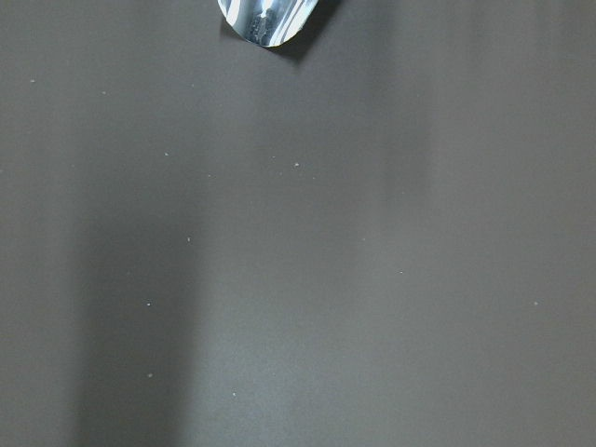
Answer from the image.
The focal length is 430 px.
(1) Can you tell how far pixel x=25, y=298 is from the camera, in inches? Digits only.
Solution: 13.0
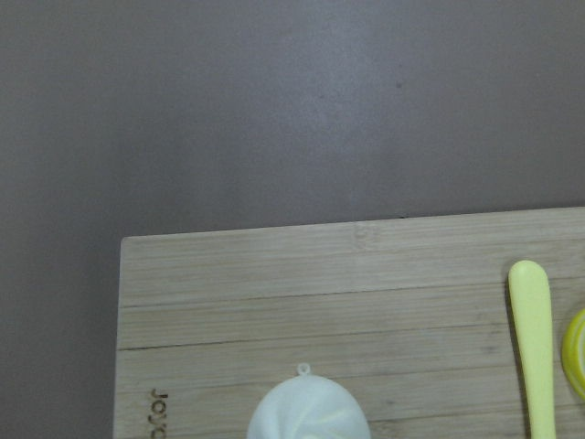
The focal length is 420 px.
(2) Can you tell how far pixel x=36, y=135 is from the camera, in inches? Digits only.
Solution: 11.1
